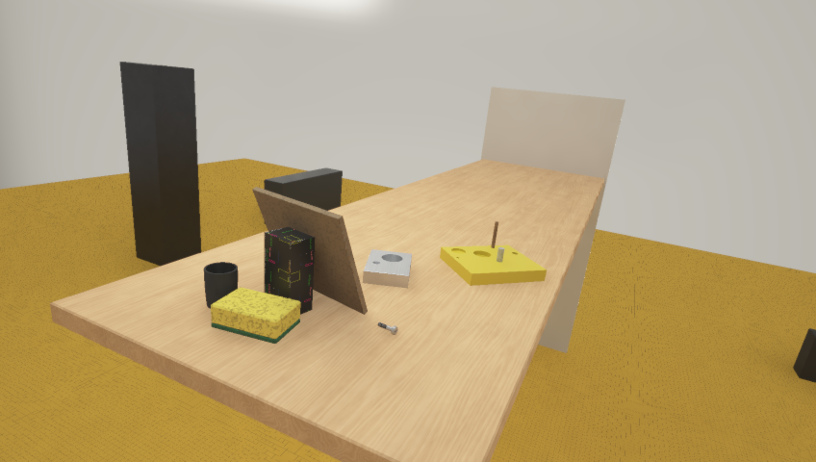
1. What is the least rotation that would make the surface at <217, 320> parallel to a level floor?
88 degrees
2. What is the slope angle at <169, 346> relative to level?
0 degrees
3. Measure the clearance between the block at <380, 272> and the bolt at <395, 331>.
5.3in
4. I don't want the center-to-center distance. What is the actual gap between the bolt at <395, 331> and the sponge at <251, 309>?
4.0in
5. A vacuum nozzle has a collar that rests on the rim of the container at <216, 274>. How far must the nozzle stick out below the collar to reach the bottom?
2.0in
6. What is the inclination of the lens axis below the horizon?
17 degrees
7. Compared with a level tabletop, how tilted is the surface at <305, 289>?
90 degrees
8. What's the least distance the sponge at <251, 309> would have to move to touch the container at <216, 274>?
0.3in
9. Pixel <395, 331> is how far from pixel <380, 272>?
6.1in
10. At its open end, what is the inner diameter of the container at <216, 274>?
1.5in
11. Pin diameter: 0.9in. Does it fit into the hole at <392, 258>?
yes
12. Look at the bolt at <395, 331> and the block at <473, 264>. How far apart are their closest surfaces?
8.4in
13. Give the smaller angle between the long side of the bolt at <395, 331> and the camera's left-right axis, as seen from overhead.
31 degrees
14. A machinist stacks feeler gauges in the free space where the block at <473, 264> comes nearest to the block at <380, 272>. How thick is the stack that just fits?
2.8in
